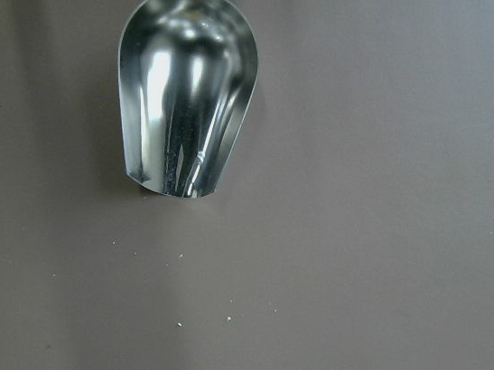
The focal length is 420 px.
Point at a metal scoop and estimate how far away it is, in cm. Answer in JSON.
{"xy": [189, 55], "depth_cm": 29.8}
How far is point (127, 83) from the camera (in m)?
0.291
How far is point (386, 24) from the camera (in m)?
0.325
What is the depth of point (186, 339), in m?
0.333
